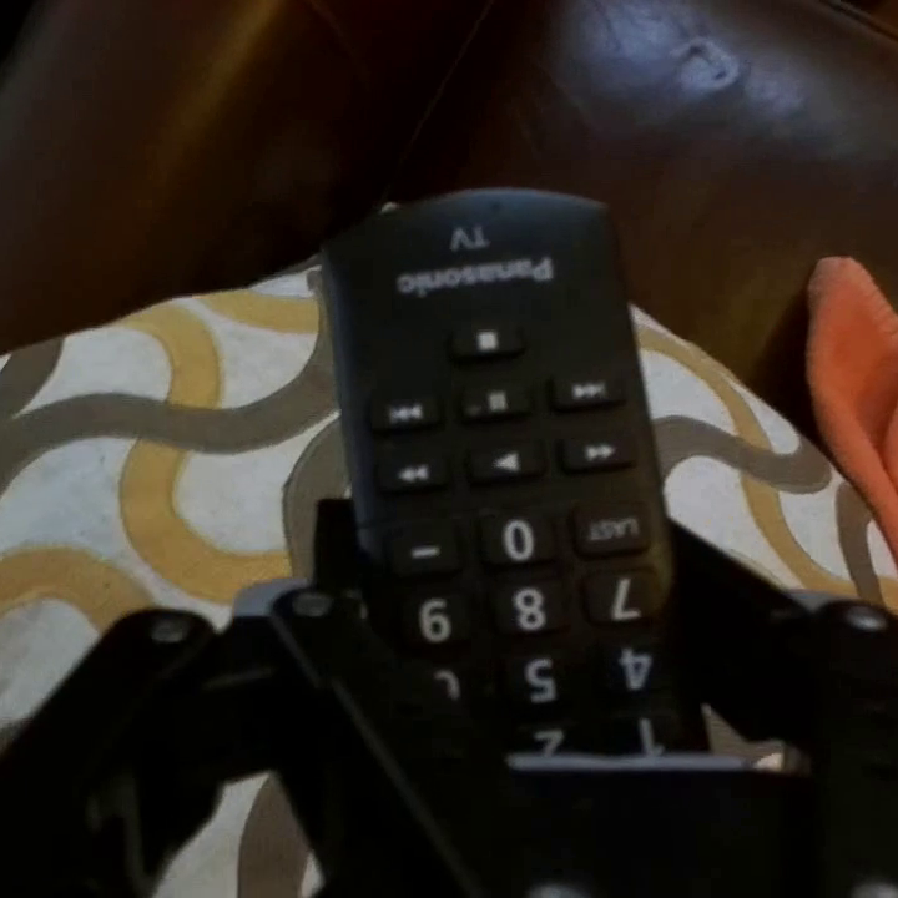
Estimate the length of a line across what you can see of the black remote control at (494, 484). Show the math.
Actual span ≈ 4.6 cm
Edge pixels: (356, 509), (653, 457)
Span in pixels = sqrt((653 - 356)^2 + (509 - 457)^2) = 302 px
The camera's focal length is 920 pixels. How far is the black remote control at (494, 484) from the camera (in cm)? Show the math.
Depth = focal length * actual span / span in pixels = 920 * 4.6 / 302 = 14.0 cm
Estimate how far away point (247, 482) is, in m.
0.319
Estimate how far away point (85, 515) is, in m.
0.311
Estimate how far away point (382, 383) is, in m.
0.143
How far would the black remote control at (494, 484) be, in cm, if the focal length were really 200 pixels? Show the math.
Depth = focal length * actual span / span in pixels = 200 * 4.6 / 302 = 3.0 cm
